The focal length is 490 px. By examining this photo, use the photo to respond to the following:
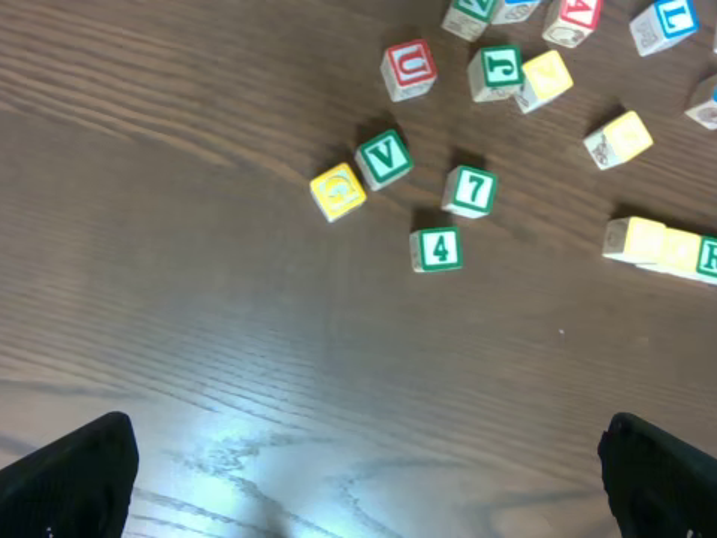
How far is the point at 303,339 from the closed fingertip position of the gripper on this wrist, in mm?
278

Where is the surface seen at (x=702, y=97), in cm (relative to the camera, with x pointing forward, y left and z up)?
(38.3, -27.7, 13.8)

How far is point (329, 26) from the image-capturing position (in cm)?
37.4

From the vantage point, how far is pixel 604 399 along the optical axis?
1.278 ft

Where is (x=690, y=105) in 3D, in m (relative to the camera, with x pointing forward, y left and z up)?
(0.393, -0.274, 0.135)

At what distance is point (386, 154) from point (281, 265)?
0.113 metres

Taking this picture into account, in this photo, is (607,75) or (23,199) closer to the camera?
(23,199)

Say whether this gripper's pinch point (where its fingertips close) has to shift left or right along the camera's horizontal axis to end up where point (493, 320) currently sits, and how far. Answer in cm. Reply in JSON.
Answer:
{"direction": "right", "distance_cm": 10.6}

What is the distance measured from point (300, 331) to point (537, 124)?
248mm

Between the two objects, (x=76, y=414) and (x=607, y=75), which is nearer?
(x=76, y=414)

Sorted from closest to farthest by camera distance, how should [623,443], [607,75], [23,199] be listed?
[623,443] → [23,199] → [607,75]

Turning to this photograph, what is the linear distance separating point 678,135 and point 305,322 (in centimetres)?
34.3

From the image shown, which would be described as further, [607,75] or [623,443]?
[607,75]

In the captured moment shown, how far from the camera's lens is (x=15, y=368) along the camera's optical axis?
351mm

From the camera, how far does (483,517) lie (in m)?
0.380

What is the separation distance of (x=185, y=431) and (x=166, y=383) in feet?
0.126

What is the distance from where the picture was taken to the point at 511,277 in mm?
384

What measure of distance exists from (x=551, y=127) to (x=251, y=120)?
23.7 cm

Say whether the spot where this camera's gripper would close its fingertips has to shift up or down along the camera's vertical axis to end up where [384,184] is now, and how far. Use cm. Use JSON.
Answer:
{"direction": "up", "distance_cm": 9.8}

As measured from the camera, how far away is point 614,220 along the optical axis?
15.14 inches

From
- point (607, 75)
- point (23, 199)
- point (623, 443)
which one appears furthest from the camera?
point (607, 75)

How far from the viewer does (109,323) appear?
1.172ft

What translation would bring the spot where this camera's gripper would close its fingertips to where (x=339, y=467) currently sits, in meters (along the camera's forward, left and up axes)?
(0.275, 0.015, -0.118)

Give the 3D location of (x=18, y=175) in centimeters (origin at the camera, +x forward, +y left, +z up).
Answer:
(35.3, 24.7, 6.8)

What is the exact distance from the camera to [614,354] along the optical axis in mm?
391

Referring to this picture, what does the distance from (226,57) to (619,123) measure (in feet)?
0.986

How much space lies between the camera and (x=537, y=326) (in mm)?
385
